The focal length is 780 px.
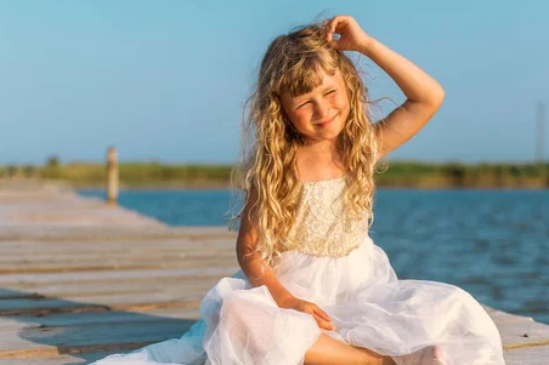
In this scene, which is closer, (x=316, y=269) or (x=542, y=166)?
(x=316, y=269)

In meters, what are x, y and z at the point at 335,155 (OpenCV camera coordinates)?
(0.21, -0.09, 2.68)

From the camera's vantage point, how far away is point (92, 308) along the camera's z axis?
3.53 m

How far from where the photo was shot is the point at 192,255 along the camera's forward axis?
5.41m

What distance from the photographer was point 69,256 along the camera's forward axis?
528cm

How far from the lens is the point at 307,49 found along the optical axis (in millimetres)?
2478

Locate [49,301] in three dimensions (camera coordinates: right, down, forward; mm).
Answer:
(-1069, 564, 3705)

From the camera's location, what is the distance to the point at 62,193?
17.6 m

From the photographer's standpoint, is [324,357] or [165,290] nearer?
[324,357]

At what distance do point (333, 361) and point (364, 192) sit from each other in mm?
587

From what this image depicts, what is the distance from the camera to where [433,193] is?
3709 centimetres

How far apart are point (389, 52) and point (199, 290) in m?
1.91

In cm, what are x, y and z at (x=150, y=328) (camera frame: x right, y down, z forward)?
(-49, 58, 311)

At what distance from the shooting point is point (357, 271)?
2.58 metres

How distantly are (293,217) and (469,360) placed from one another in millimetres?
699

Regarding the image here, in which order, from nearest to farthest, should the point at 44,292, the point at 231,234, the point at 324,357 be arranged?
1. the point at 324,357
2. the point at 44,292
3. the point at 231,234

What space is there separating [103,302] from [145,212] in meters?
15.2

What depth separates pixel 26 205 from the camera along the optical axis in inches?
492

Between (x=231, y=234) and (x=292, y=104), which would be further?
(x=231, y=234)

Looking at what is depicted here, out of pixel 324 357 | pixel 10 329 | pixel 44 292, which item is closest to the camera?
pixel 324 357

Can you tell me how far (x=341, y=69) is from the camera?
8.43ft

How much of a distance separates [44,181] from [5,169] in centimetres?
178

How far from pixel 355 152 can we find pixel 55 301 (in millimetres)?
1824
